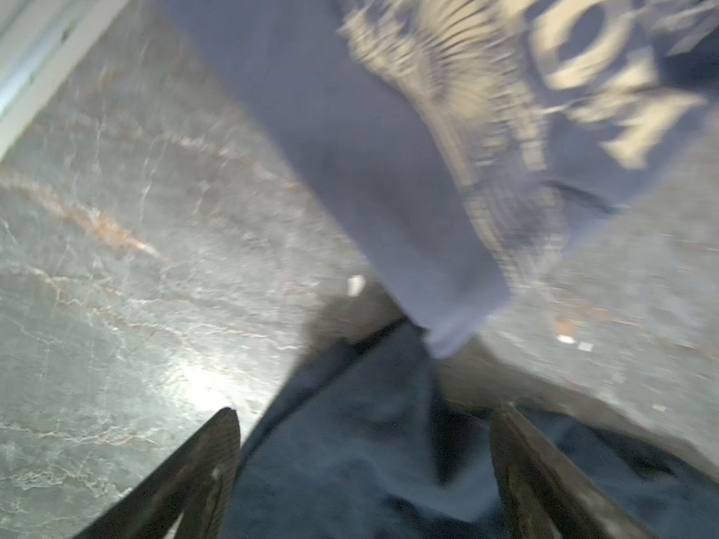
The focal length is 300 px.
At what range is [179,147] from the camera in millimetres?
138

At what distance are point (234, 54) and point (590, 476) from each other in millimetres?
286

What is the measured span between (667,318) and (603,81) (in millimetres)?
151

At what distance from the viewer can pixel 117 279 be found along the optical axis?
0.465 feet

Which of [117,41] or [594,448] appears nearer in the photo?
[117,41]

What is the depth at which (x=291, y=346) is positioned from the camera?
6.18 inches

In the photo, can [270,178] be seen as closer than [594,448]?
Yes

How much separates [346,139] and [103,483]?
19.3 centimetres

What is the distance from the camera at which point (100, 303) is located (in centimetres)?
14.2

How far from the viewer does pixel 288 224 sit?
5.85 inches

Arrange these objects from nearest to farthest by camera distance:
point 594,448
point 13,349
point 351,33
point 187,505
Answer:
1. point 187,505
2. point 351,33
3. point 13,349
4. point 594,448

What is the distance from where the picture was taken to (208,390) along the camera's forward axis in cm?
15.4

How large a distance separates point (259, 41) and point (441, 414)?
19.0cm

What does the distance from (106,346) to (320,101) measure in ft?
0.47

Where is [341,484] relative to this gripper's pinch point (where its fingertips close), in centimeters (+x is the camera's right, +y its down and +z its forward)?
(-1.1, 6.5, 7.8)

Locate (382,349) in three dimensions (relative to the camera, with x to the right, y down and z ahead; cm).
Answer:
(1.2, 3.9, 15.8)

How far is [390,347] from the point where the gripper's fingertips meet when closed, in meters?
0.07

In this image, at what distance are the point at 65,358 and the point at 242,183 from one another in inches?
4.39

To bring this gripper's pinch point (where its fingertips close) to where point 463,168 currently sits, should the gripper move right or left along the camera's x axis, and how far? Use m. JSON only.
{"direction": "right", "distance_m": 0.044}

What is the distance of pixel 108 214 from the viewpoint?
13.8 cm

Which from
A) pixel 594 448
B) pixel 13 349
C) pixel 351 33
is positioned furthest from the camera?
pixel 594 448

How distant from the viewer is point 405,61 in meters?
0.12

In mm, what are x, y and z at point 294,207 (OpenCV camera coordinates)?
(-32, -29, 148)

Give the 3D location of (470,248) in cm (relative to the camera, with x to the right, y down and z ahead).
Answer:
(4.9, -0.9, 13.3)

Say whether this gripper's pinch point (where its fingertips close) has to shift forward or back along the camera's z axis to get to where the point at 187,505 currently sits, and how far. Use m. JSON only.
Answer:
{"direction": "back", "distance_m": 0.023}

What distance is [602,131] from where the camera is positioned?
12.7 cm

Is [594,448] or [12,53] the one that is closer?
[12,53]
